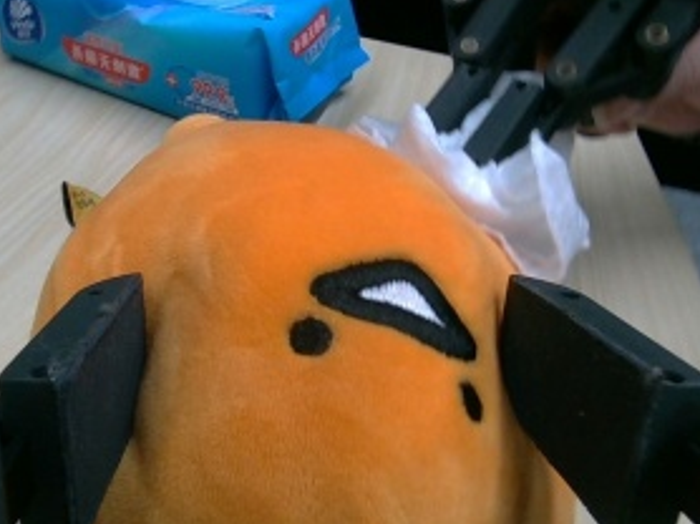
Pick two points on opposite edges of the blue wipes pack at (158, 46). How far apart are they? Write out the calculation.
Actual size ≈ 22.0 cm
Endpoints: (3, 46), (361, 46)
Size in the image = 361 - 3 = 358 px
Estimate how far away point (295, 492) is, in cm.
7.5
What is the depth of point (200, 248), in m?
0.089
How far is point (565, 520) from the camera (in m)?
0.094
